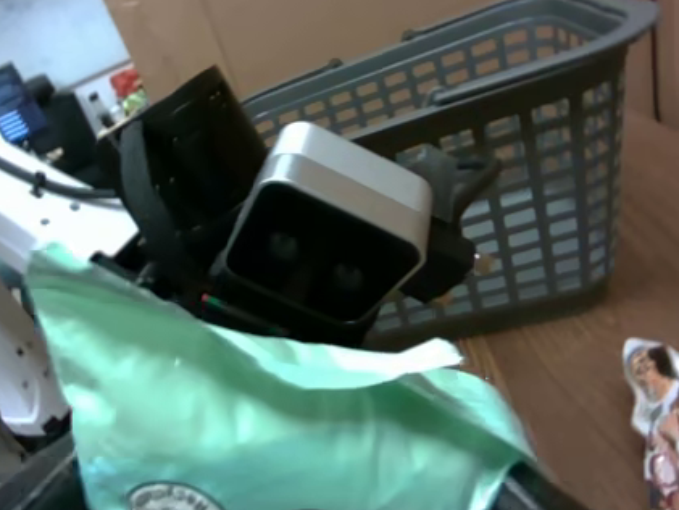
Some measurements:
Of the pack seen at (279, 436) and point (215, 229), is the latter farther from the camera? yes
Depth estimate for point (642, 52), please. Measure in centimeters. 92.7 cm
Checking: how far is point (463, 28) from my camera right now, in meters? 0.655 m
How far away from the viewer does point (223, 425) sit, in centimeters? 6.2 cm
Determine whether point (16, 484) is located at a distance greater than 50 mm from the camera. yes
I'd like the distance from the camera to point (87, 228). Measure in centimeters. 27.3 cm
